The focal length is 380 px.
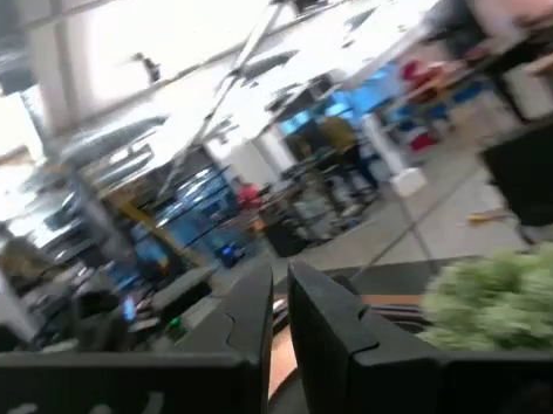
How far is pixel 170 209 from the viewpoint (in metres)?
5.420

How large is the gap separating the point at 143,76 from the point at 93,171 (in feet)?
5.200

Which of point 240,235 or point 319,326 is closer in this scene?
point 319,326

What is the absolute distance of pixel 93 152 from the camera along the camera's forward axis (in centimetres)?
472.7

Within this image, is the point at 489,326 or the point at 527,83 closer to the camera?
the point at 489,326

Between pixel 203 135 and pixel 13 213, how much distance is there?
2.678m

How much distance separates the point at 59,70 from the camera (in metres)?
3.385

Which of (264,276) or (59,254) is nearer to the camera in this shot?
(264,276)

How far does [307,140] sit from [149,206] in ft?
8.067

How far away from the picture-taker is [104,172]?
4.960 meters

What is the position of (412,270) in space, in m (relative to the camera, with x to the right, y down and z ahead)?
(0.953, 0.450, 2.748)

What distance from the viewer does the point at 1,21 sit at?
8.668 feet

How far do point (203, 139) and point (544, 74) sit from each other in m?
4.200

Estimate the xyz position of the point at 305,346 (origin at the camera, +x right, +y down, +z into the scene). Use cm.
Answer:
(0.7, 3.3, 8.9)

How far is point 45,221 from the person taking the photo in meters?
4.506

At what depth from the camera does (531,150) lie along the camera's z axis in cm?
209.1

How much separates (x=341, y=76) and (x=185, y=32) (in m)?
2.613

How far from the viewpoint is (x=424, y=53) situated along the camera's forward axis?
543.0 cm

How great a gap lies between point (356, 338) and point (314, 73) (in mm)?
6023

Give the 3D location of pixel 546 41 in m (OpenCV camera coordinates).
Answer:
(1.708, -1.054, 2.540)

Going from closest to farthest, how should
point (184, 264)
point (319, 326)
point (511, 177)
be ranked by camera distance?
point (319, 326)
point (184, 264)
point (511, 177)

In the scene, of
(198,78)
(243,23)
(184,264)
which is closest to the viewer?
(184,264)

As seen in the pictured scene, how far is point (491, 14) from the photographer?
2.717m
